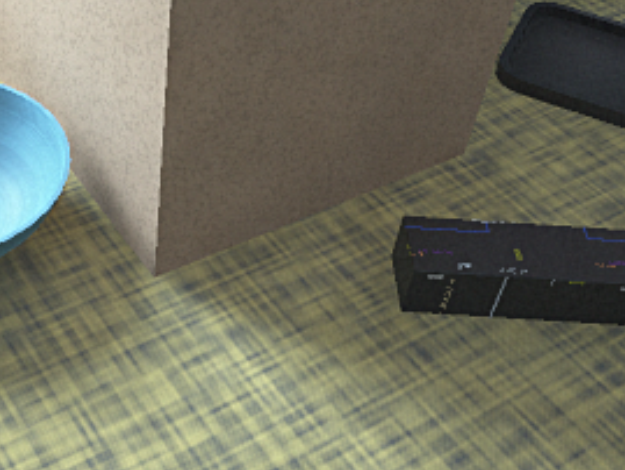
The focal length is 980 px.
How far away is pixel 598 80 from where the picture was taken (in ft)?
2.693

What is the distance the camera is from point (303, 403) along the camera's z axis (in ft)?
1.797

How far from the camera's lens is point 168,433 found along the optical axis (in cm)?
51.8

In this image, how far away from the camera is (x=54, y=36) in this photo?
59.9 centimetres

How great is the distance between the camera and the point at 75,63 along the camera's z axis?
0.586 m

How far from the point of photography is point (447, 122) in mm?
689

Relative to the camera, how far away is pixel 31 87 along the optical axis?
0.666 metres

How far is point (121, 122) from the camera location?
0.558 meters

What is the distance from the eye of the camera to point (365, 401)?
55.6cm
